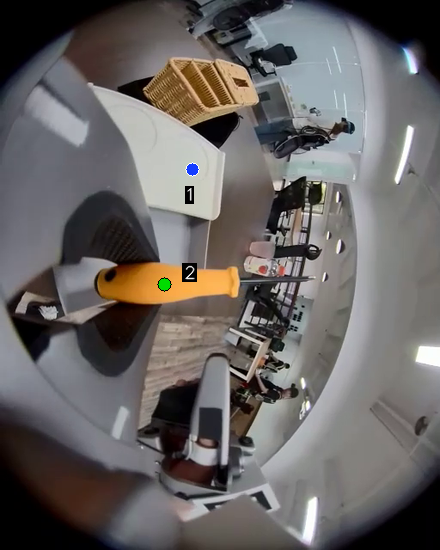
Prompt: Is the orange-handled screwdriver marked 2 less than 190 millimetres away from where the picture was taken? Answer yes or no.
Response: yes

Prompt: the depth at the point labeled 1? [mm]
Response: about 161 millimetres

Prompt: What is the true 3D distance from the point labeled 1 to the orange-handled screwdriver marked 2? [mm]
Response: about 182 millimetres

